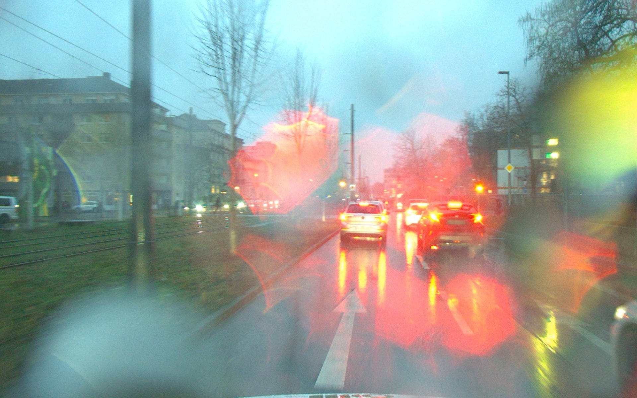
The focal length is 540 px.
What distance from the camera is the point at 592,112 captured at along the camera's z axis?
22.5 m

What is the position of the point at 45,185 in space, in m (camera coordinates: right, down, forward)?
(-28.90, -0.98, 55.59)

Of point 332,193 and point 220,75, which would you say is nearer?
point 220,75

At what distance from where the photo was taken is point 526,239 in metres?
23.3

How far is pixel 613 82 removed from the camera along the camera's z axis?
72.3ft

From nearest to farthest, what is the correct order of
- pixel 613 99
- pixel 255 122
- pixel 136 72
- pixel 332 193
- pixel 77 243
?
pixel 136 72
pixel 255 122
pixel 77 243
pixel 613 99
pixel 332 193

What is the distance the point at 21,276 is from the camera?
9.78m

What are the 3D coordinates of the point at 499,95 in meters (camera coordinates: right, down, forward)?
(7.73, -4.20, 23.60)

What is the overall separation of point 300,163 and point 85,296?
15.7 m

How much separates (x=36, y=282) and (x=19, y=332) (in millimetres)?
4089

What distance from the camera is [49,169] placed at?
2219 inches

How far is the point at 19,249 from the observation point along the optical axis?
14923 mm

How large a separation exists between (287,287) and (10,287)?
14.7 ft

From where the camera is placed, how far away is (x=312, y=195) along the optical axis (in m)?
48.7

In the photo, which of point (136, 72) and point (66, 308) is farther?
point (136, 72)

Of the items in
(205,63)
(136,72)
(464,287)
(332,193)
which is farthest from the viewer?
(332,193)

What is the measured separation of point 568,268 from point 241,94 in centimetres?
829

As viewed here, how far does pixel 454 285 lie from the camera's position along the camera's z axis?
1538cm

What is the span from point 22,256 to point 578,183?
68.1 feet

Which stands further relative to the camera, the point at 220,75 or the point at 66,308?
the point at 220,75

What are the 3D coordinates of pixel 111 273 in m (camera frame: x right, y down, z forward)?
(-4.09, 1.42, 10.35)

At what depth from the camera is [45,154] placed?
5565 cm

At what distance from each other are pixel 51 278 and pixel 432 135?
10474mm
